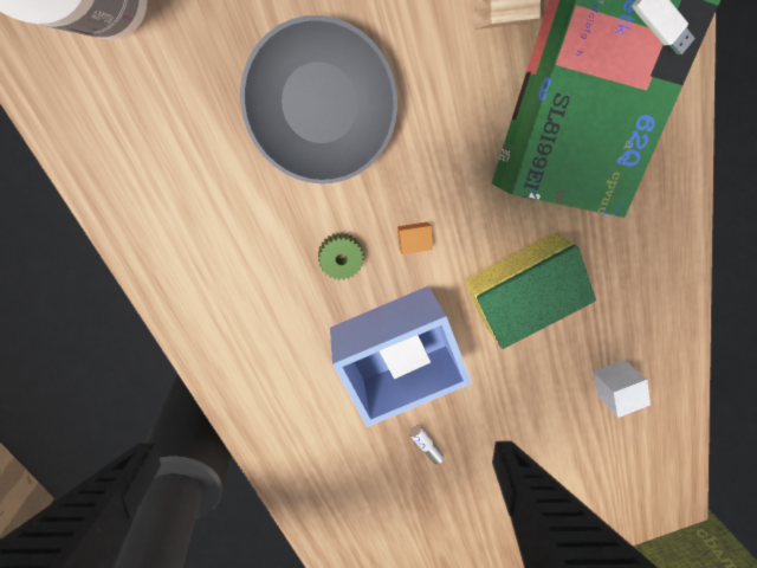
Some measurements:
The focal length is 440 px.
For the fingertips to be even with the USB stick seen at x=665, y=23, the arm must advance 25cm.
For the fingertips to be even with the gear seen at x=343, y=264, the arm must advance 26cm.
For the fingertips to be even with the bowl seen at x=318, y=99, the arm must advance 27cm.
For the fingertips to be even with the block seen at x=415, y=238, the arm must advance 27cm.
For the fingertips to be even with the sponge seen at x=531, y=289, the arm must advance 25cm.
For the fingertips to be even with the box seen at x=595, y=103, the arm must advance 26cm.
